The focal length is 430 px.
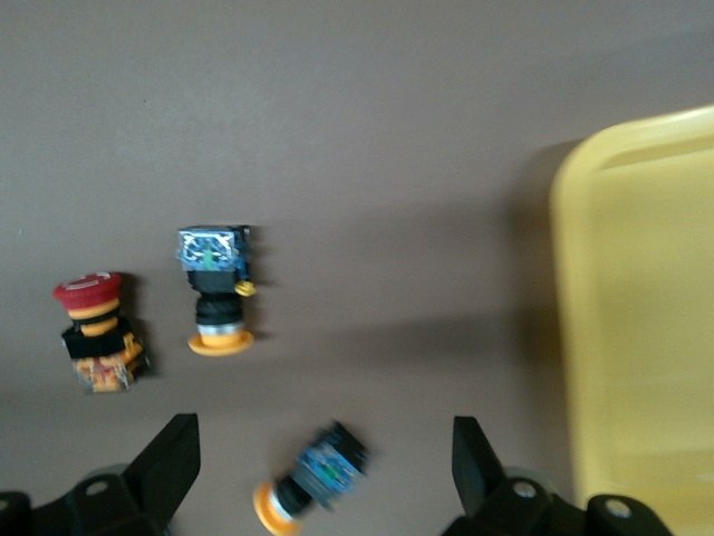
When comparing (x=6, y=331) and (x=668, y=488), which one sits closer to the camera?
(x=668, y=488)

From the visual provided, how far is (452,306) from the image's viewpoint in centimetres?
27.7

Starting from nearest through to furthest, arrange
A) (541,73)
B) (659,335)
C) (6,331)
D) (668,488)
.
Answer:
(541,73), (659,335), (668,488), (6,331)

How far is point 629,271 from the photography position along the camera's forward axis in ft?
0.851

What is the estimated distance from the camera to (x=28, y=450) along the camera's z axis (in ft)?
1.106

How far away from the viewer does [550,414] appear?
0.945 feet

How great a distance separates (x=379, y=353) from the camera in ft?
0.953

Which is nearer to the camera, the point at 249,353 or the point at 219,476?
the point at 249,353

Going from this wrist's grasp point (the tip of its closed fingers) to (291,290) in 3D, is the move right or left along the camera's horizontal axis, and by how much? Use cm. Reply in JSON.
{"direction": "left", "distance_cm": 3.4}

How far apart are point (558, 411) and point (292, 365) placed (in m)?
0.182

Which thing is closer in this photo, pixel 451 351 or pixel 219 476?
pixel 451 351

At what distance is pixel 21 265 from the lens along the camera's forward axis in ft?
0.981

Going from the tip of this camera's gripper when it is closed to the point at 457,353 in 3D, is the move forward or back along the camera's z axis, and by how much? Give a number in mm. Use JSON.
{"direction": "forward", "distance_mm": 121}

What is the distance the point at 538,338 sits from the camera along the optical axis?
27.6 centimetres

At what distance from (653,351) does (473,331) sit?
0.112m

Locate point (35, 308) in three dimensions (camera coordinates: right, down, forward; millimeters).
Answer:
(-233, 28, 306)

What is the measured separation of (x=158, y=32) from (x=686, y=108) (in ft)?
1.001

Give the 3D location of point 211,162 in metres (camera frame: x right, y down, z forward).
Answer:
(-0.093, -0.067, 0.270)

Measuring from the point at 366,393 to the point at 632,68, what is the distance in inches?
9.93

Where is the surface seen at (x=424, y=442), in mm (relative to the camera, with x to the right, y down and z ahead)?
(46, 122, 304)

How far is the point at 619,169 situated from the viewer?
0.247 meters

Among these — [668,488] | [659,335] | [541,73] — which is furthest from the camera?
[668,488]

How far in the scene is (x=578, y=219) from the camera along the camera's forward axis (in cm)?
22.6

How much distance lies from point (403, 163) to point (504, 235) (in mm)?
75

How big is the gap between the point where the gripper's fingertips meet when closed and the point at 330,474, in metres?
0.144

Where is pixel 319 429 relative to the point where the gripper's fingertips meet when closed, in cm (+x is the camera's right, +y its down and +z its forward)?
(-1.8, 5.5, 14.6)

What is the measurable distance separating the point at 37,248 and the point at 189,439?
23.7 cm
